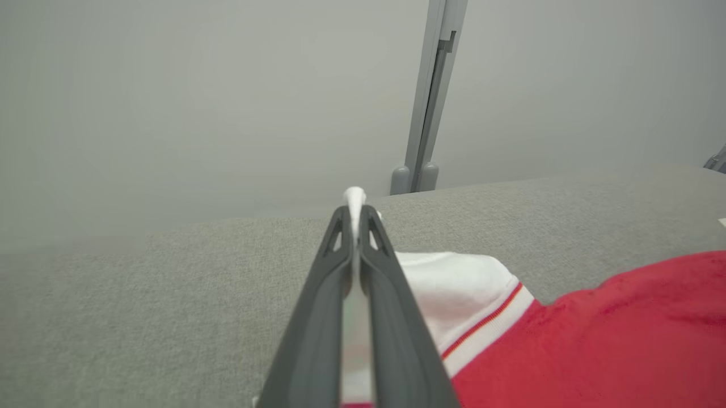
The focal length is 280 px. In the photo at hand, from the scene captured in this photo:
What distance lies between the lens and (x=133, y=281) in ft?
0.669

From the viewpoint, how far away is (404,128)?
550 millimetres

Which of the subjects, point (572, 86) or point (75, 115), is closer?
point (75, 115)

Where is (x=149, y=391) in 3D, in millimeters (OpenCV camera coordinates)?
(-115, 105, 142)

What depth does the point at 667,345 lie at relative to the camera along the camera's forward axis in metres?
0.158

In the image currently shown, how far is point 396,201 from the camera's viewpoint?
316mm

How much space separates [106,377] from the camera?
14.7 cm

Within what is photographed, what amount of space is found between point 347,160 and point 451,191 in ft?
0.878

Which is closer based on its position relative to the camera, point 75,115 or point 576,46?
point 75,115

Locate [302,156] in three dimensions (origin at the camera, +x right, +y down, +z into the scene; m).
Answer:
(-0.116, -0.078, 0.529)

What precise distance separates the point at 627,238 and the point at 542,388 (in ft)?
0.659

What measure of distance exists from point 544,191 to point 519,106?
0.339 metres

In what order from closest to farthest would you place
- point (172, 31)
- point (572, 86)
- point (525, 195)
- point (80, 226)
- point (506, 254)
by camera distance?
point (506, 254), point (525, 195), point (172, 31), point (80, 226), point (572, 86)

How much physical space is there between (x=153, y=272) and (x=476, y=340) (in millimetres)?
236

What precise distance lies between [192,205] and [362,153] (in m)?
0.346

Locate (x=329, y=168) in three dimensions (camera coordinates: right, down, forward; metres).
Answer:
(-0.068, -0.058, 0.559)

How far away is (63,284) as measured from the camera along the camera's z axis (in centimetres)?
20.0

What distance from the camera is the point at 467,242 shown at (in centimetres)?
24.4

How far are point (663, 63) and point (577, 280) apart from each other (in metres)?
0.759

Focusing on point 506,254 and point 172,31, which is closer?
point 506,254

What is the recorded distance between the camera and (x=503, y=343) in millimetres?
159

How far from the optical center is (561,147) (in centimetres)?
68.4

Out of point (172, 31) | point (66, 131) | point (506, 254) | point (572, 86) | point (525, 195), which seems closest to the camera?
point (506, 254)
